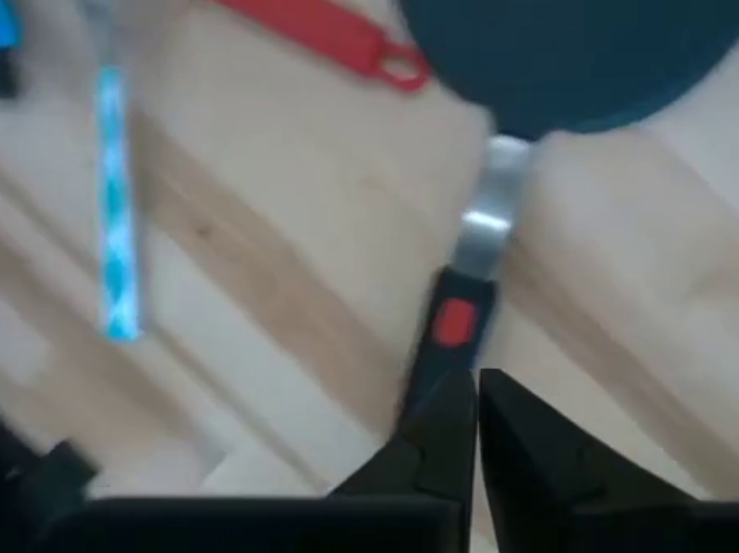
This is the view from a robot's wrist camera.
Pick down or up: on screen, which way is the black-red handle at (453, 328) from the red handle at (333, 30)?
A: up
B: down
B: down
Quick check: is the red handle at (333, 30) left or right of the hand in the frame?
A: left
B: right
A: left
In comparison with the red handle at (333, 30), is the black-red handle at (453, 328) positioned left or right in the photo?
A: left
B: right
B: right
